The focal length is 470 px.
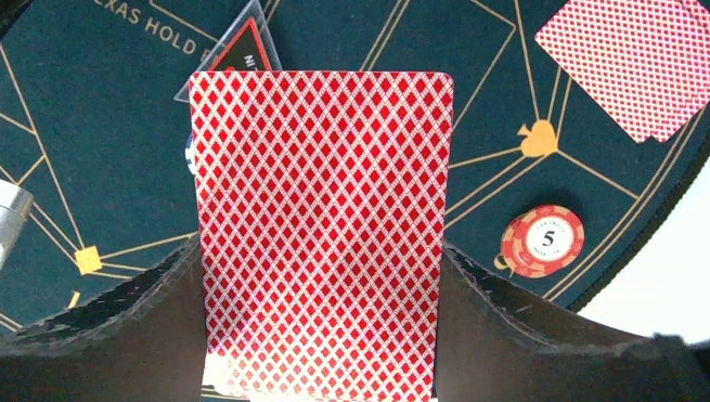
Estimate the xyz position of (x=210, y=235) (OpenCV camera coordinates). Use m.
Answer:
(-0.038, 0.009, 0.119)

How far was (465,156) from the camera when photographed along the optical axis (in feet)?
0.914

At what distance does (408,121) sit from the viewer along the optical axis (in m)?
0.110

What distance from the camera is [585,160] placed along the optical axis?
281 mm

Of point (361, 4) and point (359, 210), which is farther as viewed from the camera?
point (361, 4)

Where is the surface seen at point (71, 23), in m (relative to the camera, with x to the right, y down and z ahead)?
(-0.162, -0.102, 0.250)

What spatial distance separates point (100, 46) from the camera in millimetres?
254

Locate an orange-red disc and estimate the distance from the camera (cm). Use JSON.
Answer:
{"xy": [542, 240], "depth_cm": 28.3}

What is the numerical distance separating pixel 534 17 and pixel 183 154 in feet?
0.704

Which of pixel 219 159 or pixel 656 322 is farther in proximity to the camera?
pixel 656 322

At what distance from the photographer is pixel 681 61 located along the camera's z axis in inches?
10.47

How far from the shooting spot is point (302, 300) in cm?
12.2

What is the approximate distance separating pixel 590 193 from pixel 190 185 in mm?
239

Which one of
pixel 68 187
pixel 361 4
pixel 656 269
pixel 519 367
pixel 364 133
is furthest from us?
pixel 656 269

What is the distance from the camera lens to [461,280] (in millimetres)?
103

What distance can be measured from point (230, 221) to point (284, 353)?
0.039 metres

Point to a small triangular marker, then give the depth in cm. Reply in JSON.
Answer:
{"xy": [236, 50], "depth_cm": 24.9}

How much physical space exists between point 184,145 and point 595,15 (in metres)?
0.243

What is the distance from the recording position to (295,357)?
0.414ft
